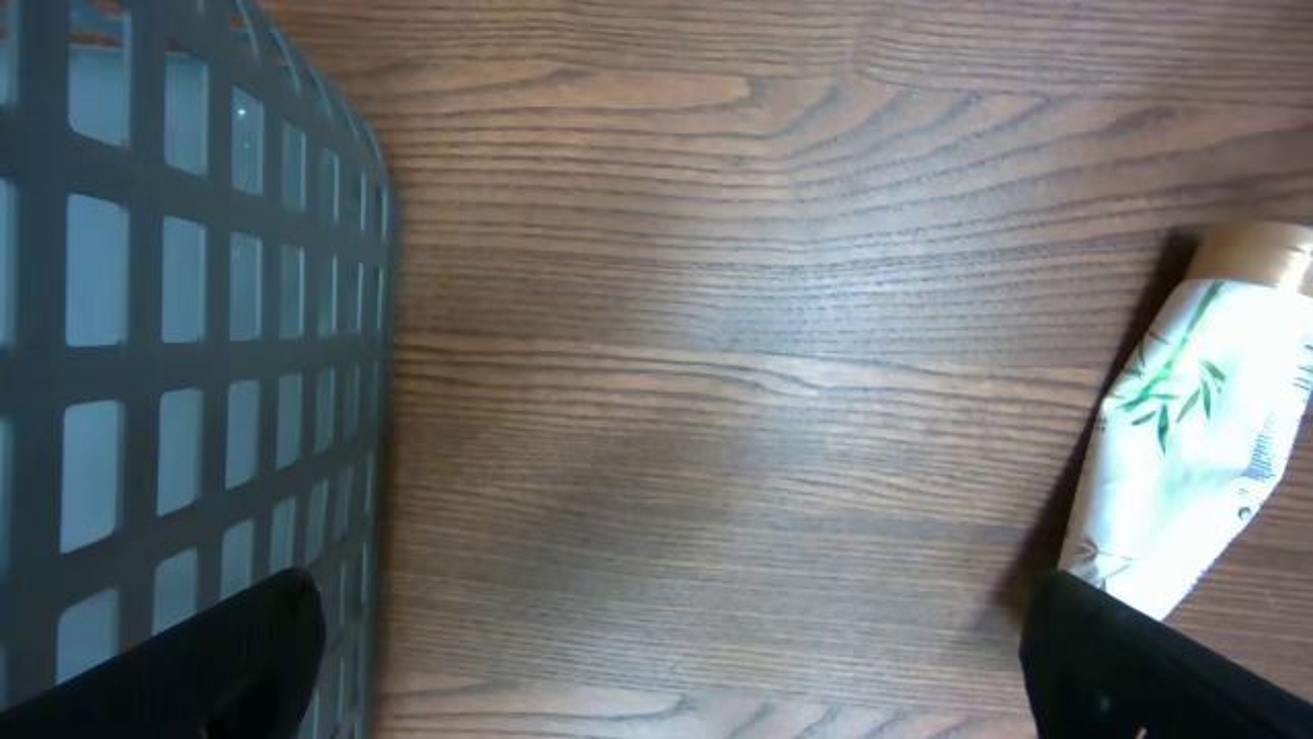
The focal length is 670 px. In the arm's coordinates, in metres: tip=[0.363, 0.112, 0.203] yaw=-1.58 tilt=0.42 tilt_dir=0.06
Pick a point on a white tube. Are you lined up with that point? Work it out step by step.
White tube: pixel (1201, 409)
Going straight down, the gripper lands at: (671, 430)
Offset right in the image ≈ 0.215 m
Offset up in the image ≈ 0.015 m
Image right, in the arm's axes = (cos(yaw), sin(yaw)) = (cos(-1.58), sin(-1.58)) = (-0.009, -1.000)
Image up, in the arm's axes = (-sin(yaw), cos(yaw)) = (1.000, -0.009)
Move = offset right × image right + offset up × image up = 0.215 × (-0.009, -1.000) + 0.015 × (1.000, -0.009) = (0.013, -0.215) m
New position = tip + move = (0.363, 0.112) + (0.013, -0.215) = (0.376, -0.103) m
Distance to move = √(0.013² + (-0.215)²) = 0.215 m
Lined up (within 0.02 m)? 0.215 ≥ 0.02, so no
